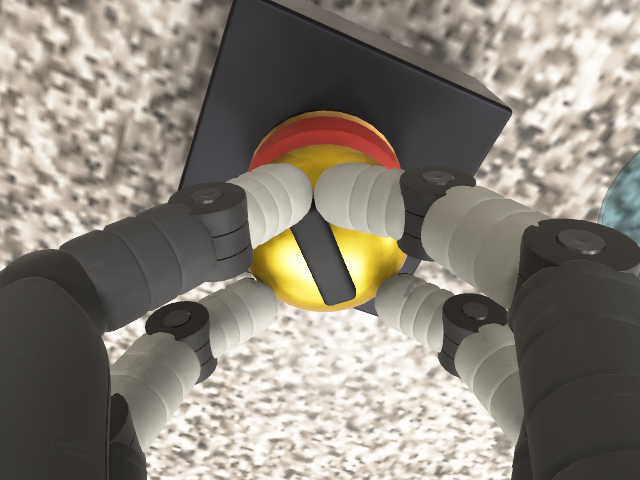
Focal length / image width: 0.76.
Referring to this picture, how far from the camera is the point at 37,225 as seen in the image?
9.81 inches

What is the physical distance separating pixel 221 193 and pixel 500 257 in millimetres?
56

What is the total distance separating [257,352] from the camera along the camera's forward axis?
292 millimetres

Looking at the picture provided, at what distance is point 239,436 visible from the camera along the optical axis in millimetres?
330

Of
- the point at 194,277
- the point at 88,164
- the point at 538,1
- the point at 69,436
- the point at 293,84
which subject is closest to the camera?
the point at 69,436

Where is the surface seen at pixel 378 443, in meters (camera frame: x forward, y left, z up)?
(0.333, -0.040, -0.138)

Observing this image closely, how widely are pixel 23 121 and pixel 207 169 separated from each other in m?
0.106

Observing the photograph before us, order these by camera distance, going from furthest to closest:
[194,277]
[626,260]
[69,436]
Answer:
[194,277], [626,260], [69,436]

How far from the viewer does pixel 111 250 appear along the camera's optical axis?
0.085m

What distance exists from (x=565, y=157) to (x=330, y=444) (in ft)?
0.763

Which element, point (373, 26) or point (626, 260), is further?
point (373, 26)

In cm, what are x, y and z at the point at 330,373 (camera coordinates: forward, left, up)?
(30.0, -0.6, -8.2)

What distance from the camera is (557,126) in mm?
221

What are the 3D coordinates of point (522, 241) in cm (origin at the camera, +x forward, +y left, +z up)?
(8.1, -3.4, 0.0)

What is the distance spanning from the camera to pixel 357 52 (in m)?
0.158

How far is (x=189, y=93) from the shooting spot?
215 millimetres

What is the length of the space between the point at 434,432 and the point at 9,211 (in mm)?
283

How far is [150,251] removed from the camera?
88 mm

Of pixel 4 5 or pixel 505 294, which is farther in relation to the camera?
pixel 4 5

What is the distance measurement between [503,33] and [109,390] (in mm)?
199

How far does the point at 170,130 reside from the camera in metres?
0.223

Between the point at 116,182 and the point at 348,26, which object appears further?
the point at 116,182

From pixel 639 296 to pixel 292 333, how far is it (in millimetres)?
230
